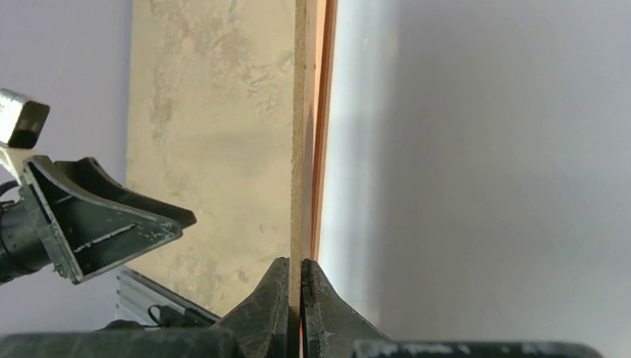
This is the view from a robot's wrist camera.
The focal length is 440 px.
Q: Camera distance of the surface at [586, 183]?
A: 14 cm
B: 31 cm
C: 148 cm
D: 67 cm
A: B: 31 cm
Q: Could you estimate how far the surface at [224, 64] is from the camera?
A: 182 cm
B: 62 cm
C: 106 cm
A: B: 62 cm
Q: How far does the camera sit from the surface at [579, 197]?
A: 67 cm
B: 31 cm
A: B: 31 cm
